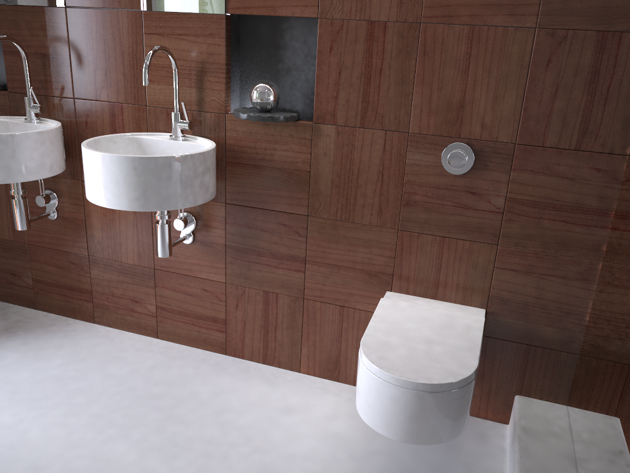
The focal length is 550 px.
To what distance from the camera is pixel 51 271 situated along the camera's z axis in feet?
7.83

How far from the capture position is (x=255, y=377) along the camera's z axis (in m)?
2.09

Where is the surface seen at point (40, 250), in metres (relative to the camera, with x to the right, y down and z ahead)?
(-1.17, 0.06, 2.37)

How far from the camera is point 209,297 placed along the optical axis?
2.16m

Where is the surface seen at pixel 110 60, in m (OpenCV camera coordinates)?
(-0.73, -0.63, 1.98)

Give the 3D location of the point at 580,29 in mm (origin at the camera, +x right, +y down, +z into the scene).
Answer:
(710, -552, 1480)

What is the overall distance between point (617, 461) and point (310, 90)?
138cm

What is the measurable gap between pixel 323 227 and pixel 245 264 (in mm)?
349

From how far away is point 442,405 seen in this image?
138 cm

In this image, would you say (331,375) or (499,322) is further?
(331,375)

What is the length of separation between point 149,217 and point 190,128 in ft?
1.42

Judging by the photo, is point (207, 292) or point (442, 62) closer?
point (442, 62)

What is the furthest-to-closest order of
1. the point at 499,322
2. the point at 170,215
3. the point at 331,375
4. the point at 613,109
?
the point at 331,375 > the point at 170,215 > the point at 499,322 > the point at 613,109

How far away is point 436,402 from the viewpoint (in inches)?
53.9

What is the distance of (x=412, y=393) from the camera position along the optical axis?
136cm

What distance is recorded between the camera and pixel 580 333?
173cm

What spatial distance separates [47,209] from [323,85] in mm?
1290

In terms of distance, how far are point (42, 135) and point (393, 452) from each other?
5.17 feet

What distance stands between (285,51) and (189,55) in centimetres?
33

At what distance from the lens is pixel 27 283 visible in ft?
8.05

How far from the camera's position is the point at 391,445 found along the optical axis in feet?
5.82

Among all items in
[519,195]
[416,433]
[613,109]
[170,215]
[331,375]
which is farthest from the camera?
[331,375]
